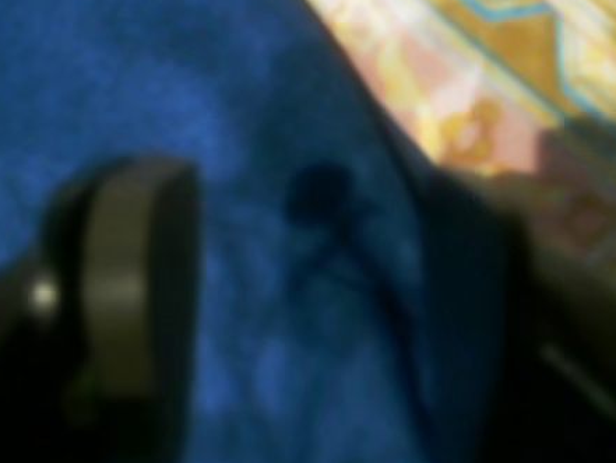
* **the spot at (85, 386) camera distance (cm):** 9.0
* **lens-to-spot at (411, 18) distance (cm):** 17.7
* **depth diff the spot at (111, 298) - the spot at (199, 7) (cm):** -9.7
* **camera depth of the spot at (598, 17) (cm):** 17.2
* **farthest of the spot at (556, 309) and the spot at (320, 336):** spot at (320, 336)
